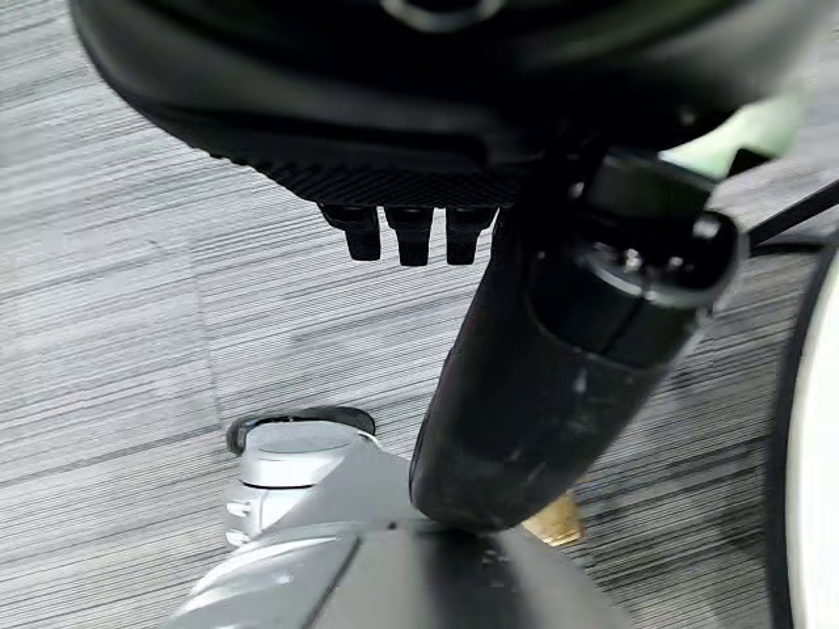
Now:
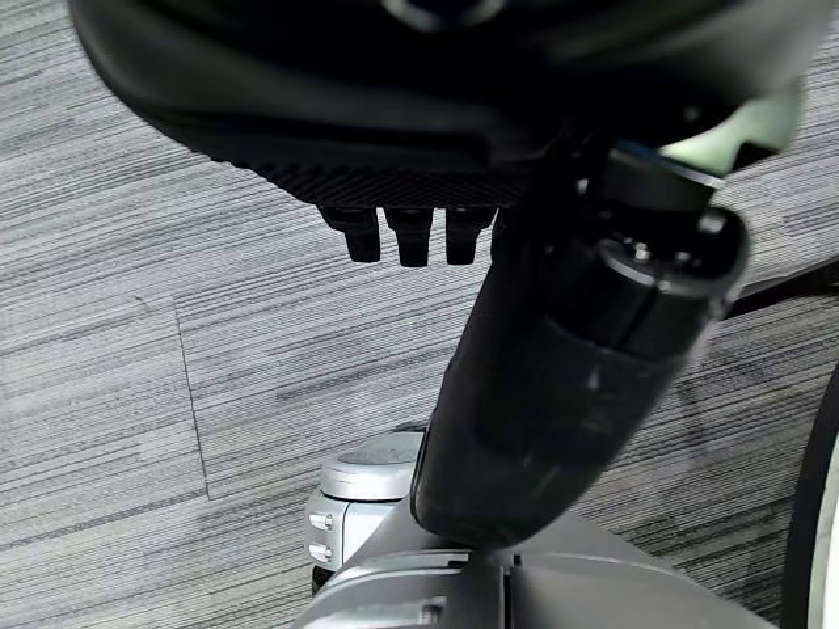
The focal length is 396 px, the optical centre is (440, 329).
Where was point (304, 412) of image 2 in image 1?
[318, 353]
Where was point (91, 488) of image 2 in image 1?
[105, 423]
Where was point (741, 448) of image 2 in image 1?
[724, 391]
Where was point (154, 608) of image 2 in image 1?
[166, 537]
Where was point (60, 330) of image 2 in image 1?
[73, 272]
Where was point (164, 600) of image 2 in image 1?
[176, 530]
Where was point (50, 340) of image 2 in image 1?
[63, 281]
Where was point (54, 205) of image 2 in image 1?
[67, 150]
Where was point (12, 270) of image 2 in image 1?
[24, 213]
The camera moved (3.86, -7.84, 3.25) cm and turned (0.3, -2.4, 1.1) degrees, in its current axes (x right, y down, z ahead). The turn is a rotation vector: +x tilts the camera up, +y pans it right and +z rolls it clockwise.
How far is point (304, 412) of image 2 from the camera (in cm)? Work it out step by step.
Match in image 1: (318, 353)
Lens distortion: small
Without the rotation = (318, 353) rotated by (-0.3, 2.4, -1.1) degrees = (336, 357)
Parallax in y = 357 - 412 = -55 px
Pixels from centre = 357 - 329 = 28 px
Depth = (focal length · move down - pixels from centre · move ahead) / parallax = (396 · (-7.84) - 28 · 3.25) / (-55) = (-3104.64 - 91) / (-55) = -3195.64 / (-55) = 58.1 cm
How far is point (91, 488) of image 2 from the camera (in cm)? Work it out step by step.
Match in image 1: (105, 423)
Lens distortion: small
Without the rotation = (105, 423) rotated by (-0.3, 2.4, -1.1) degrees = (134, 428)
Parallax in y = 428 - 488 = -60 px
Pixels from centre = 428 - 329 = 99 px
Depth = (focal length · move down - pixels from centre · move ahead) / parallax = (396 · (-7.84) - 99 · 3.25) / (-60) = (-3104.64 - 321.75) / (-60) = -3426.39 / (-60) = 57.1 cm
